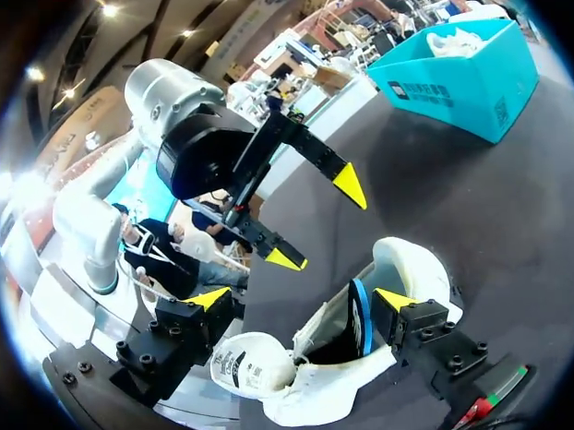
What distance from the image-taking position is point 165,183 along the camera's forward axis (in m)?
0.124

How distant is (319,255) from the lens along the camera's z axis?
0.362 metres

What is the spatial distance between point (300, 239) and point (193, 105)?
1.192 feet

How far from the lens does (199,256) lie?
4.841ft

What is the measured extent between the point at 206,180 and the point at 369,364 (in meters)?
0.184

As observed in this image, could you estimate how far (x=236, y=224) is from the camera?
208 mm

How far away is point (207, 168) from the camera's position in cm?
13.8

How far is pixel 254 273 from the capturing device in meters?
0.549

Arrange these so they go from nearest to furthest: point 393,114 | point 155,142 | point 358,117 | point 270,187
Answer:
1. point 155,142
2. point 393,114
3. point 358,117
4. point 270,187

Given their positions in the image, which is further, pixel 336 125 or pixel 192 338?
pixel 336 125

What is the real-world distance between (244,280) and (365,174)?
54.49 inches

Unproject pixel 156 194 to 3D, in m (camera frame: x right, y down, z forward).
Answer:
(-1.008, -0.166, 1.246)

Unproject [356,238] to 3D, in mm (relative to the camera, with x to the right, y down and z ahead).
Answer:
(116, 39, 308)

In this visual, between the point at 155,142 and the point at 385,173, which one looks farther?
the point at 385,173

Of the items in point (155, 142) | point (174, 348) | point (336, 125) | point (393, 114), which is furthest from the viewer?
point (336, 125)

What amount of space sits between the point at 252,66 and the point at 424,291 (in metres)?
7.147

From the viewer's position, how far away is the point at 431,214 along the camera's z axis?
0.210 metres

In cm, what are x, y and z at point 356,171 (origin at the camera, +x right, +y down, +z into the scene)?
(16.0, -10.3, 42.1)

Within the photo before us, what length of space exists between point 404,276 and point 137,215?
1767mm

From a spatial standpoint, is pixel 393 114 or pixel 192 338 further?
pixel 393 114

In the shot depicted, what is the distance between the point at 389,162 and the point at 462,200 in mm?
187

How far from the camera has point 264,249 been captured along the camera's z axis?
0.643 ft

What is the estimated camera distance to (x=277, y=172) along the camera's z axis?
49.58 inches
